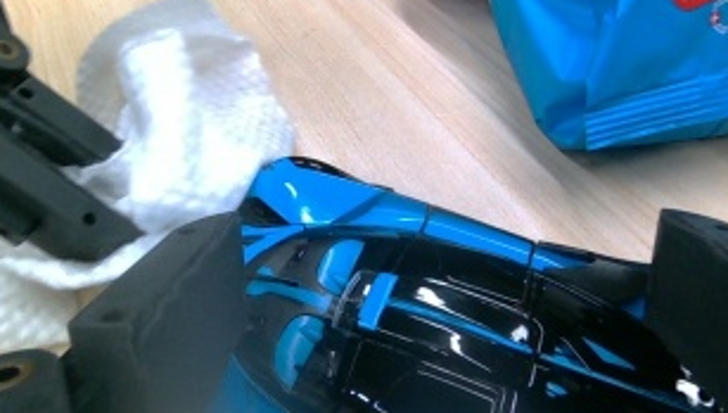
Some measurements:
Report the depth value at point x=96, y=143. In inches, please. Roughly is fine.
Relative to the camera, point x=96, y=143 sits at a depth of 5 in.
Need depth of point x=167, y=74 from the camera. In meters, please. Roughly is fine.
In camera coordinates, point x=167, y=74 has a depth of 0.13 m.
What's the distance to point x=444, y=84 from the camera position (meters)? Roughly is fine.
The distance between the lens and point x=444, y=84 is 0.17 m.
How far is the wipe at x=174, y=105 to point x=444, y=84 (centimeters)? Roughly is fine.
Measured point to point, the wipe at x=174, y=105 and point x=444, y=84 are 9 cm apart.
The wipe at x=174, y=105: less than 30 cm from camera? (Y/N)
Y
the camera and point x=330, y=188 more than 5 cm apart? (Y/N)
Y
